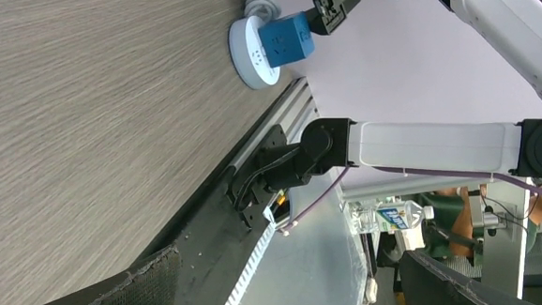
The distance from the camera to the blue cube plug at (286, 38) is 0.54m.
For the blue cube plug at (286, 38), the width is 0.08m.
